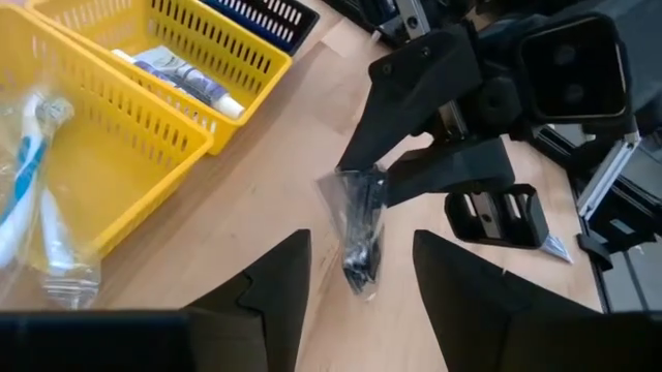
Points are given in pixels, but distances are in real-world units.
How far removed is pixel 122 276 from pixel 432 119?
0.678 ft

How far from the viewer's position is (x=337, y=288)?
0.854 ft

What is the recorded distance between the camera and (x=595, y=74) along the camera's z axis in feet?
0.447

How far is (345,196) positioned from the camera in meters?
0.135

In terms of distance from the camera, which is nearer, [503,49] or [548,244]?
[503,49]

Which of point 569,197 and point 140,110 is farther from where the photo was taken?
point 569,197

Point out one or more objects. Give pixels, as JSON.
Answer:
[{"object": "clear wrapper", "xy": [358, 207]}]

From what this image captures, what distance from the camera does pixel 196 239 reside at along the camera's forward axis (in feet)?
0.765

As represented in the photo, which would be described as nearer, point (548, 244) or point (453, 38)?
point (453, 38)

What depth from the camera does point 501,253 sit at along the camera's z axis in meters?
0.377

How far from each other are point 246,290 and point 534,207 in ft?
0.583

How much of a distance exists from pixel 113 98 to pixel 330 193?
7.02 inches

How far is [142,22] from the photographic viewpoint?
0.304 meters

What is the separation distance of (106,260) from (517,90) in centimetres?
24.9

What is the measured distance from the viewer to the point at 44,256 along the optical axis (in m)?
0.134

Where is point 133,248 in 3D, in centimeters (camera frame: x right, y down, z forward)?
(-12.7, 3.8, 21.2)

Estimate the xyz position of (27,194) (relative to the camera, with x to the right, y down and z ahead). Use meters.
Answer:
(-0.133, 0.003, 0.144)

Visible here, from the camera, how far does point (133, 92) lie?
21.2cm
